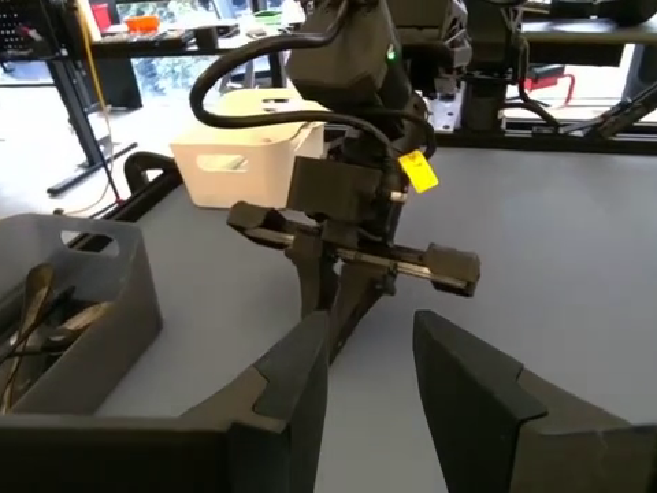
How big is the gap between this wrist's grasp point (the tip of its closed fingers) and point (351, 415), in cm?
18.4

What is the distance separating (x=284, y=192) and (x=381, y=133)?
0.230 metres

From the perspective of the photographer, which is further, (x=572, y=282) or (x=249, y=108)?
(x=249, y=108)

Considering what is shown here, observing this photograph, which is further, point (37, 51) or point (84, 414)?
point (37, 51)

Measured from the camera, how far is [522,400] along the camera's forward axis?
0.063 m

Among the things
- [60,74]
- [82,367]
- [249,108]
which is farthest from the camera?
[60,74]

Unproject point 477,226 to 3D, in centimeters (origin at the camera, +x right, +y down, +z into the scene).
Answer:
(14.5, -1.9, 43.2)

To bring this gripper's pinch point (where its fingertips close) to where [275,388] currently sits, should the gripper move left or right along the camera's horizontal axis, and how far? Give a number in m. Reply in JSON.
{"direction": "left", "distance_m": 0.018}

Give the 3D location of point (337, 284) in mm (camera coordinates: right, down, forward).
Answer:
(6, 26, 309)

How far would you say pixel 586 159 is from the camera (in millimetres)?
527

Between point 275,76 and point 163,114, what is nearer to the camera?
point 275,76

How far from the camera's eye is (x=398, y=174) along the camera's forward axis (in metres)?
0.261

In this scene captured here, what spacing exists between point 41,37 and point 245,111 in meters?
1.922

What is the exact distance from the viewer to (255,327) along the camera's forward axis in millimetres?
342

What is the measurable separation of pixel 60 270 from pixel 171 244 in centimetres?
11.0

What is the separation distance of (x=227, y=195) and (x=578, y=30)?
2.570 feet

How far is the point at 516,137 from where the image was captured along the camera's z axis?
56.0 centimetres

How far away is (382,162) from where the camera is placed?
264mm

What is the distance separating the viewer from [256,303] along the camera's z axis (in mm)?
366

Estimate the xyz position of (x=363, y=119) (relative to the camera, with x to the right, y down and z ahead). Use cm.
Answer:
(2.0, -7.3, 25.6)

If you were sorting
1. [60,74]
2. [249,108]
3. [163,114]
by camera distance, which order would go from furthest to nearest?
[163,114]
[60,74]
[249,108]

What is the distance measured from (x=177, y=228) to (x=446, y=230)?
280 mm

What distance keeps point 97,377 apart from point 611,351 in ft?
1.110

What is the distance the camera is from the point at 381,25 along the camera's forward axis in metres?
0.221

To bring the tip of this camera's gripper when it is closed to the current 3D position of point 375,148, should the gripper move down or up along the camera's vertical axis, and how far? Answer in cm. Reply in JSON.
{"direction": "up", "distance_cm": 7.8}

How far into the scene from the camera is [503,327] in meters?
0.322

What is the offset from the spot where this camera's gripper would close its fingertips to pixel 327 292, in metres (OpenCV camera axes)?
(-0.011, 0.012, 0.198)
